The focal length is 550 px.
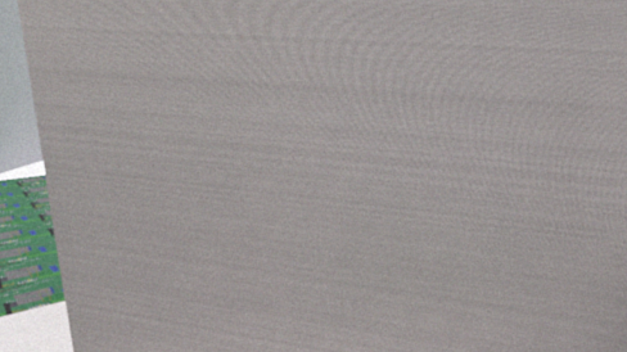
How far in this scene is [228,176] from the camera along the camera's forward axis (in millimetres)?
343

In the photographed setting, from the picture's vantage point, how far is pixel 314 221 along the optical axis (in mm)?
326

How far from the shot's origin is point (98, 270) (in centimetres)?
40.5

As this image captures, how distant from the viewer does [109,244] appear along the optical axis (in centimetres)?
39.5

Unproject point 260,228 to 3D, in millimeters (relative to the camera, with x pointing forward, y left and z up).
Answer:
(343, 31, -32)

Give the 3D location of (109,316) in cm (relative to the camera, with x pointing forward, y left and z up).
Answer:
(41.2, 14.0, -9.9)

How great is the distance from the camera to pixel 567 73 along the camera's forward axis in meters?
0.25

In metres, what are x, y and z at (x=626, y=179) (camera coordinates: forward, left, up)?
(0.248, -0.153, -0.001)

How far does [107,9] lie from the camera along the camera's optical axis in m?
0.35

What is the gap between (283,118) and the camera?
1.044ft

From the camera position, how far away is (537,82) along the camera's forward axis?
25.6 centimetres

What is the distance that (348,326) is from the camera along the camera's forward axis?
0.33 meters
